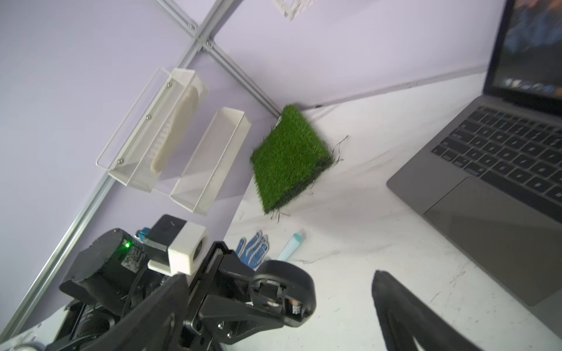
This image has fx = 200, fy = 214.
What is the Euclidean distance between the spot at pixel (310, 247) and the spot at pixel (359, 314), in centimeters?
About 15.3 centimeters.

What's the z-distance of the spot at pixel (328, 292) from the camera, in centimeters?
About 38.5 centimeters.

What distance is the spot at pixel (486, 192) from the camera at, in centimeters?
About 28.2 centimeters.

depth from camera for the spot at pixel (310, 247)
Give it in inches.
About 18.1 inches.

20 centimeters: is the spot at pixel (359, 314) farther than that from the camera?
Yes.

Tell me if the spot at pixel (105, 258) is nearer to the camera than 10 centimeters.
No.

